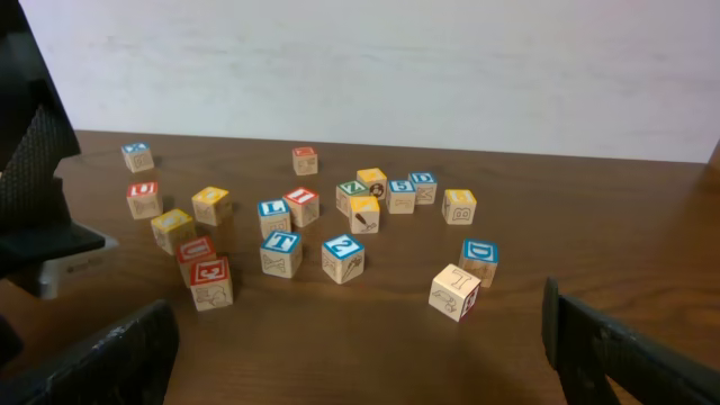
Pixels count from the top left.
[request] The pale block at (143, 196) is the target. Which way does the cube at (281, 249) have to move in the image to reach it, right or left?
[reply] Left
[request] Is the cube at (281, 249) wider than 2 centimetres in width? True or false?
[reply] True
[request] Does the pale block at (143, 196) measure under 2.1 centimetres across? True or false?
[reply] False
